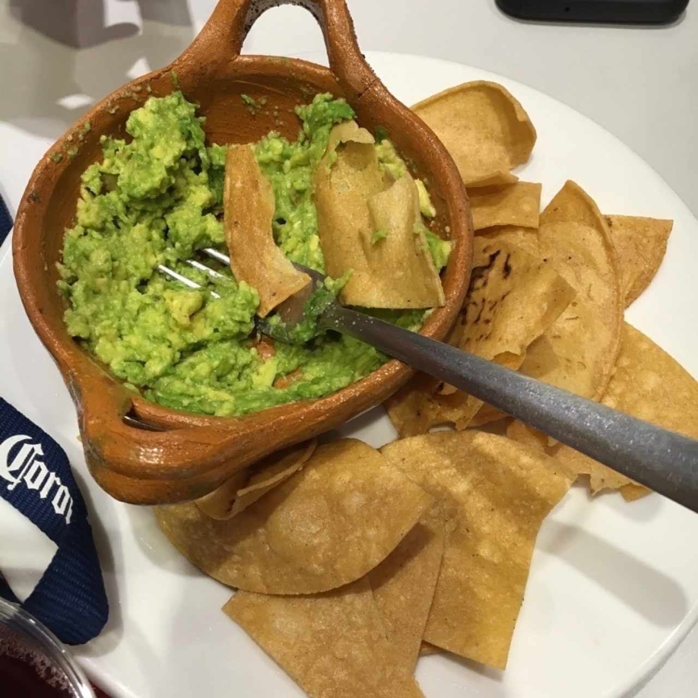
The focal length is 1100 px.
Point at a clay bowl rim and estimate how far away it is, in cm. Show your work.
Location: (202, 421)
Endpoints: (17, 278), (460, 306)
Apparent span = √((460 − 17)² + (306 − 278)²) = 444 px
True span ≈ 13.0 cm
Depth = focal length × true span ÷ apparent span = 1100 × 13.0 ÷ 444 = 32.2 cm
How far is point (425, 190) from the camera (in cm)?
35.1
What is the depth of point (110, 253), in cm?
34.2
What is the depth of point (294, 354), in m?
0.35
